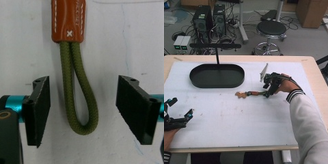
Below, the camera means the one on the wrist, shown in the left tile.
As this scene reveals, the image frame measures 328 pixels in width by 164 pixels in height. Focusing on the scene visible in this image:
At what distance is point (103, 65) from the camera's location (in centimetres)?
11.6

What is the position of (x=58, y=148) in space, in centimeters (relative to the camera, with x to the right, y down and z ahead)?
(-1.8, 5.1, 11.4)

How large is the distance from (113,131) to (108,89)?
0.03 m

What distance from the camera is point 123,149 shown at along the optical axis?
119mm

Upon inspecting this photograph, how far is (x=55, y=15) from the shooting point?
100mm

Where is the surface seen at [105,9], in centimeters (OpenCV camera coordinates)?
(1.7, -5.6, 11.5)

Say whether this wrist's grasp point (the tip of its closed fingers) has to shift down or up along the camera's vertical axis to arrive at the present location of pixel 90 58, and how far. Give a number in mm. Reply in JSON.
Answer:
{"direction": "up", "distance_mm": 24}

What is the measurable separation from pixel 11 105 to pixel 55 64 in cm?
5.0

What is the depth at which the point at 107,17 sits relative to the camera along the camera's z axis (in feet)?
0.38

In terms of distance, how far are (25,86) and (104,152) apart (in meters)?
0.08

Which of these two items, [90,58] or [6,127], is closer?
[6,127]

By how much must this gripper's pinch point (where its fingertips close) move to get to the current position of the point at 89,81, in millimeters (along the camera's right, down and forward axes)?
(8, -7, 2)

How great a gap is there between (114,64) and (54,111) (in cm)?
5.9

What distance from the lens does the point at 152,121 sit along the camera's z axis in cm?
6.8

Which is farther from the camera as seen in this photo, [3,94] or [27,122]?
[3,94]

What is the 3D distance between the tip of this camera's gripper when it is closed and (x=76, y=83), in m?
0.006

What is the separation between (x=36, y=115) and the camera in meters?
0.07

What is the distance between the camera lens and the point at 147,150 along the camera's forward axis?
0.12 meters

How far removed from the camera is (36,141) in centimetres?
6.7

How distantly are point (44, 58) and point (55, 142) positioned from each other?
6.5 centimetres

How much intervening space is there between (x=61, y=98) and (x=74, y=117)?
0.02 meters

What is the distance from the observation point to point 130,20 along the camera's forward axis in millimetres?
117

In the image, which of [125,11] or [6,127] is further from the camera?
[125,11]

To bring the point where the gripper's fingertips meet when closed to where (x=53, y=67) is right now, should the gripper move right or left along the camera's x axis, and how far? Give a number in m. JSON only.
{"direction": "left", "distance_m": 0.020}

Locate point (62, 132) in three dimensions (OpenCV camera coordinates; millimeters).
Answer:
(-15, 39, 114)
